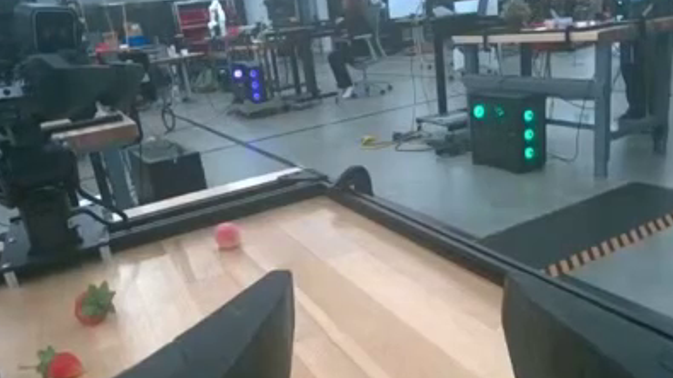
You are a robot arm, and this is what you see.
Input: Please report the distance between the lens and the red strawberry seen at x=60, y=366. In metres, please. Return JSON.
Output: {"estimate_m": 0.446}
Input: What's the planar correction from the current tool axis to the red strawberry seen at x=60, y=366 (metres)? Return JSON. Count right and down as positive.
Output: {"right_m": -0.250, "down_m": 0.218}
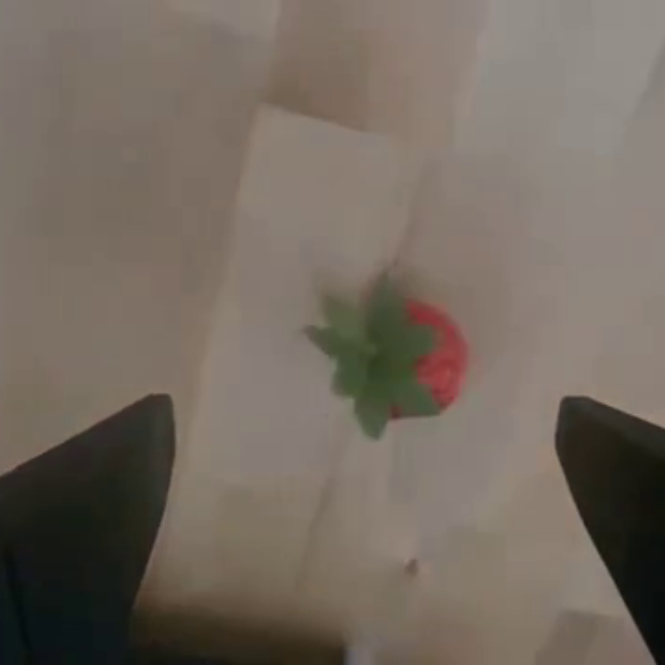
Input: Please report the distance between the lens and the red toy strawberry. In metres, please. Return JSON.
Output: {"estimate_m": 0.153}
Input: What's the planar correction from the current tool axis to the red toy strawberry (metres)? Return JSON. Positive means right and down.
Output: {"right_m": 0.012, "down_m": 0.000}
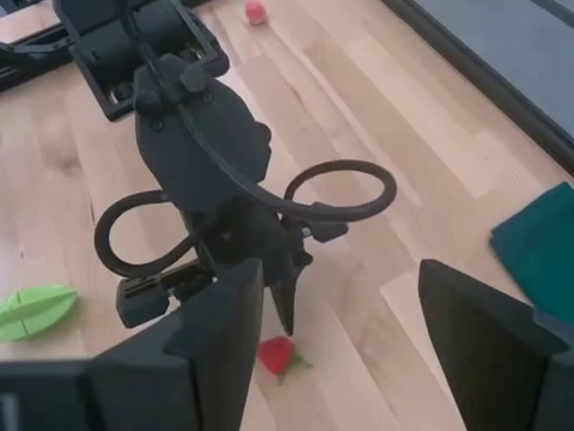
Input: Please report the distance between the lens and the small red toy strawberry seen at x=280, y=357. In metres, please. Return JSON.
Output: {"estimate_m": 0.352}
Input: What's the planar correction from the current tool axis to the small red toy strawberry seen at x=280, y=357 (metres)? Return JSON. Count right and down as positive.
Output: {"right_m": -0.041, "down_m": 0.188}
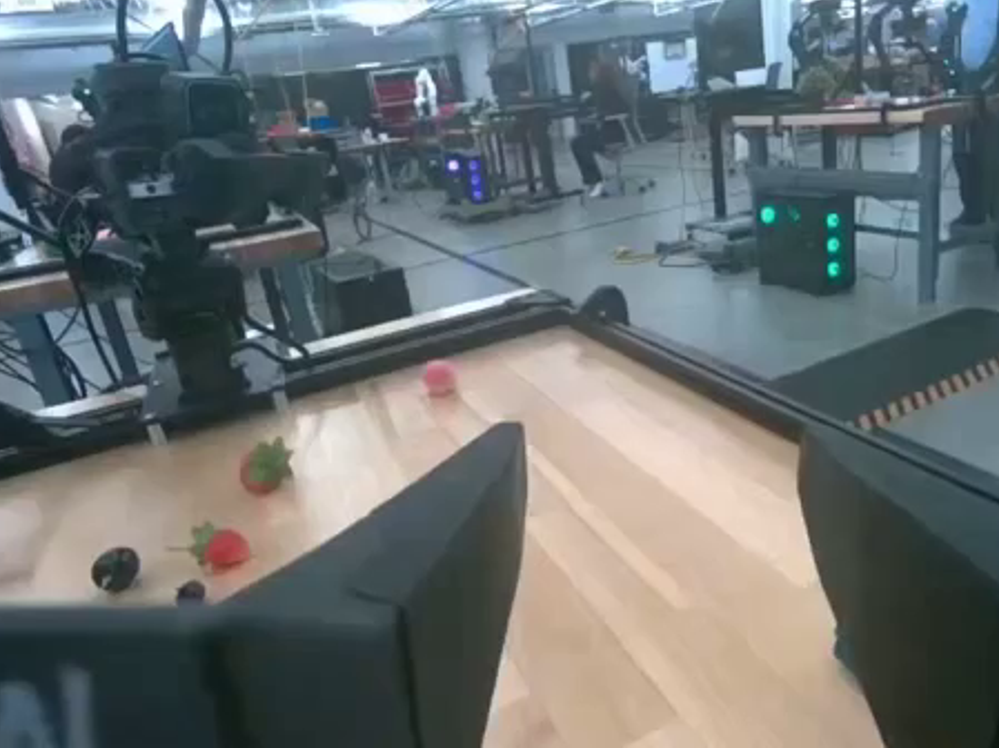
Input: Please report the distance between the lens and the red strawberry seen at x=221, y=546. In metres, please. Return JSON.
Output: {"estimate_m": 0.447}
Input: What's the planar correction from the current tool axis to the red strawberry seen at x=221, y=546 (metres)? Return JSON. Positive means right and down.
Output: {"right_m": -0.250, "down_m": 0.217}
